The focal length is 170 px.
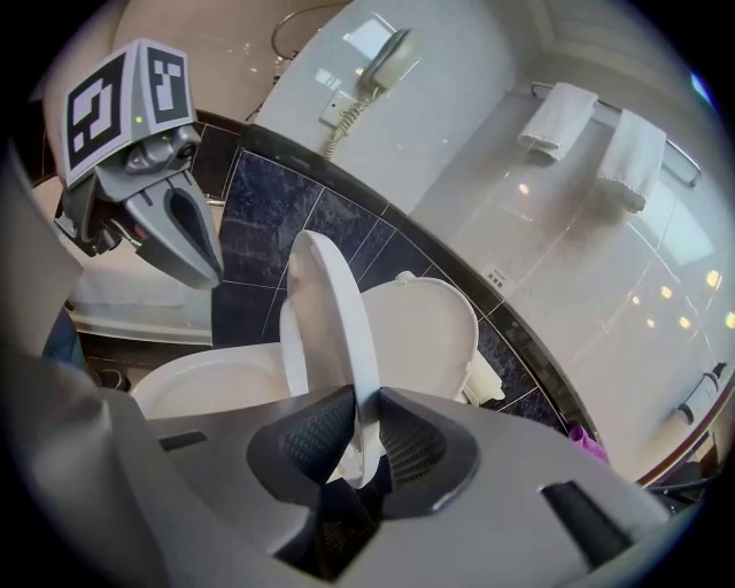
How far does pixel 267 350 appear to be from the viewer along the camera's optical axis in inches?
18.24

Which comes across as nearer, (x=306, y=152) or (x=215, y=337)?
(x=306, y=152)

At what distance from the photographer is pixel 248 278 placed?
53.1 centimetres

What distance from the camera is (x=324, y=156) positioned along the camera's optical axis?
33.2 cm

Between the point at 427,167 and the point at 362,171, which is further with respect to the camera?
the point at 427,167

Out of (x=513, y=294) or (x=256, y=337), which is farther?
(x=256, y=337)

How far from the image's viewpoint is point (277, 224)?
1.482 ft

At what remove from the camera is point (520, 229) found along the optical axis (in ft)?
1.180

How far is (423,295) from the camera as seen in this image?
0.359m

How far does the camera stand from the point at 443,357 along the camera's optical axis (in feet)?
0.999

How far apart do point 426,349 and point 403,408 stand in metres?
0.275

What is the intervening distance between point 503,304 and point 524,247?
164 mm

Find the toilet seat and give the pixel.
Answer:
(325,333)

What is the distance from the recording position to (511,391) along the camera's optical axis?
0.343 m

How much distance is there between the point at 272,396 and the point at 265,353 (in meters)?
0.126

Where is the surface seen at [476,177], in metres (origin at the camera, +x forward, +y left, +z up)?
(0.447, -0.352, 0.400)

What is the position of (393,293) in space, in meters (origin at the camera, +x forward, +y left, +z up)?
(0.397, -0.057, 0.013)

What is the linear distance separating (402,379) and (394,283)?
0.698ft
